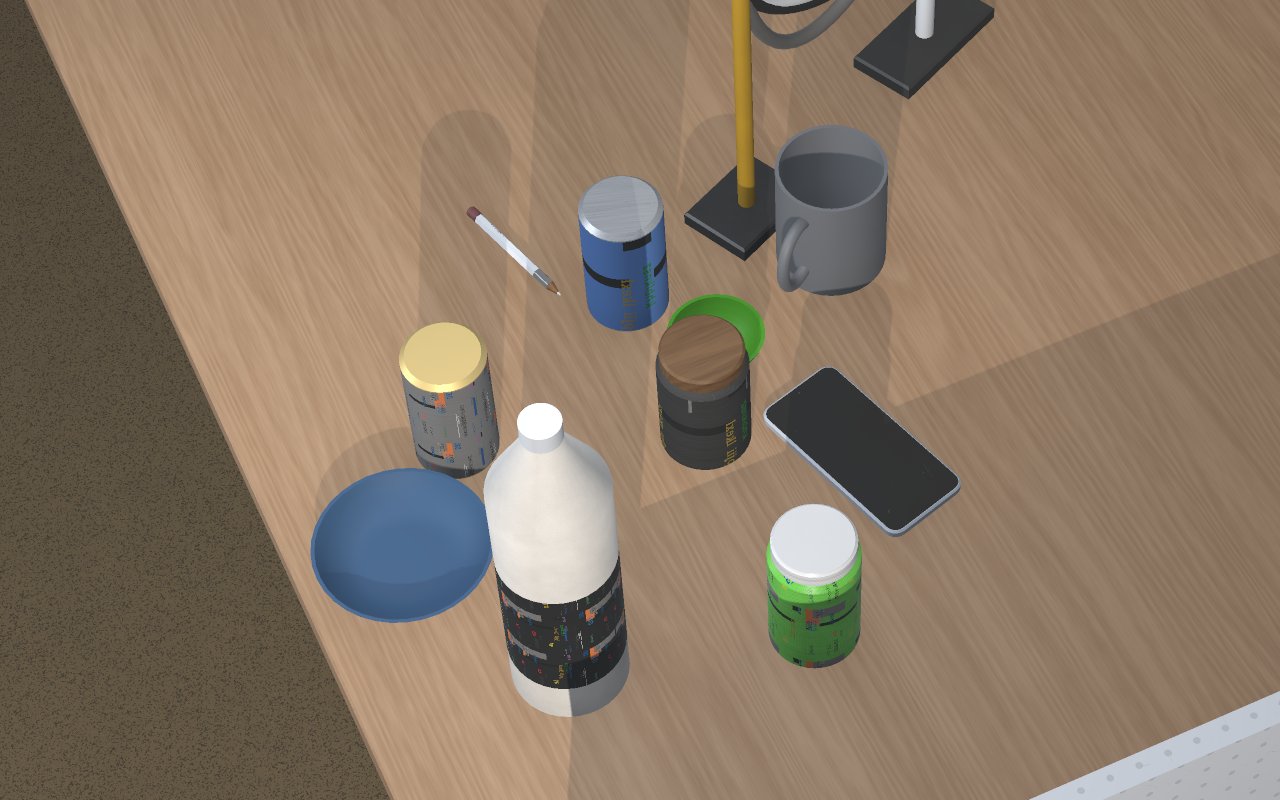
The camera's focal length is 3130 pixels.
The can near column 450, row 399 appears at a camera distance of 232 cm.
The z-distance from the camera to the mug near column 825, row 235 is 244 cm.
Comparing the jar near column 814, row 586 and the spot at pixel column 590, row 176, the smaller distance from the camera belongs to the jar near column 814, row 586.
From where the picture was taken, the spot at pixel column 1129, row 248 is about 251 cm away.
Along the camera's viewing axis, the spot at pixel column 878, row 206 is 244 cm out.
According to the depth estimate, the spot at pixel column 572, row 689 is 225 cm from the camera.
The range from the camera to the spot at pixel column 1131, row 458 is 240 cm.
